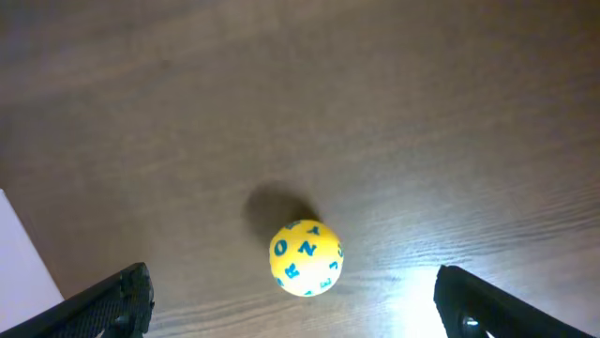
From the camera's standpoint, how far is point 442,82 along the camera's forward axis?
0.29 meters

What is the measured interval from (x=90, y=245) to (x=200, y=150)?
0.15 metres

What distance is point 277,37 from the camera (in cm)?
28.9

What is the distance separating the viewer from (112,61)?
0.945 feet

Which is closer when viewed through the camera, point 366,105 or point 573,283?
point 366,105

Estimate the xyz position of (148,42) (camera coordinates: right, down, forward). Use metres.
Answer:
(-0.141, -0.119, 0.287)

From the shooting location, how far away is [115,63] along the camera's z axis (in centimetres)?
28.8

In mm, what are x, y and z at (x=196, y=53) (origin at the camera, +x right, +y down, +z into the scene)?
(-96, -109, 289)

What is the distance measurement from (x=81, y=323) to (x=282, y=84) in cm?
25.8

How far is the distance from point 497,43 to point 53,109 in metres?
0.43

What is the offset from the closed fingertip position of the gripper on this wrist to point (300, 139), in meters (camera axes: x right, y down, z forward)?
(0.003, -0.063, 0.203)

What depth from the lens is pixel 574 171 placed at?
0.31 meters

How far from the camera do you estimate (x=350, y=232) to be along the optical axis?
307 mm

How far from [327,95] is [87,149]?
0.24 metres

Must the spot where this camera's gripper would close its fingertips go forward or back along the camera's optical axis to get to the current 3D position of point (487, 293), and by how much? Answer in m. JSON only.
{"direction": "back", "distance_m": 0.022}

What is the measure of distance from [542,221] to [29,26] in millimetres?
539

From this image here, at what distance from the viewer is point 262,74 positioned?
292mm

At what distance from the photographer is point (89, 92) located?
29.0 cm

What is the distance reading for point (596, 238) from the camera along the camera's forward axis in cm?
31.3

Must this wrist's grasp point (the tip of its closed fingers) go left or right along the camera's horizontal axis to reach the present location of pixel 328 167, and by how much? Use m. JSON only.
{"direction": "right", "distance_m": 0.031}

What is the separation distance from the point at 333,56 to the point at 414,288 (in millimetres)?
249

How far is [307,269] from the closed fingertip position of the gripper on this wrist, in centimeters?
15.6

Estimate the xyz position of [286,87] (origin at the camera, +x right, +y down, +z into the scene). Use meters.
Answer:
(-0.010, -0.077, 0.293)
